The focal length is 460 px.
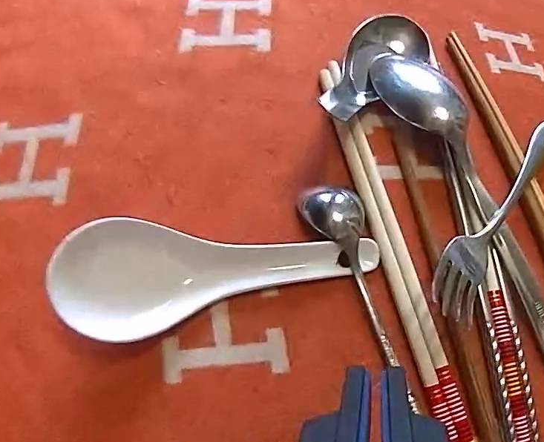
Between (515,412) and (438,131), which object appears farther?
(438,131)

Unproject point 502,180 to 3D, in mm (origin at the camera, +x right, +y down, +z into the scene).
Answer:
(114, -22, 206)

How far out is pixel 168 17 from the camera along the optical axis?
224 millimetres

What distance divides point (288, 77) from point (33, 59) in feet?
0.449

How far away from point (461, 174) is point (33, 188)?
0.631 ft

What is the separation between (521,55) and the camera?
0.818ft

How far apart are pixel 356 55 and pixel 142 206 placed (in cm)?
12.6

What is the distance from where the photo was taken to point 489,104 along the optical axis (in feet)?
0.724

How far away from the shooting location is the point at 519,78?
239mm

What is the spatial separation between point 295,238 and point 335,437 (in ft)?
0.335

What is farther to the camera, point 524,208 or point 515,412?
point 524,208

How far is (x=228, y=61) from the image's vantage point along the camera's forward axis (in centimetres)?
21.5

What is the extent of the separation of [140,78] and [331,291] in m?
0.133

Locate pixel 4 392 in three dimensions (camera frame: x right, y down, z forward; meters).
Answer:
(-0.108, 0.061, 0.147)

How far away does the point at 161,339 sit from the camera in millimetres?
162

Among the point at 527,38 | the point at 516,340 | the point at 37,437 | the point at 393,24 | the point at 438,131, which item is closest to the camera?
the point at 37,437

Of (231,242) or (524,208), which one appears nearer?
(231,242)

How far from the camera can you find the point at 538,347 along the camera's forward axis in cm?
17.1

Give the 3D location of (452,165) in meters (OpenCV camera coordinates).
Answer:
(0.083, -0.027, 0.200)

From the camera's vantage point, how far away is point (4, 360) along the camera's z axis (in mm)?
151

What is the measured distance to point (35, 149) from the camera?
0.614 ft

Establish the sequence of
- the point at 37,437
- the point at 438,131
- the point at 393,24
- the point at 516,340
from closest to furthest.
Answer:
the point at 37,437
the point at 516,340
the point at 438,131
the point at 393,24

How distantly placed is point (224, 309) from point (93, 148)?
92 mm
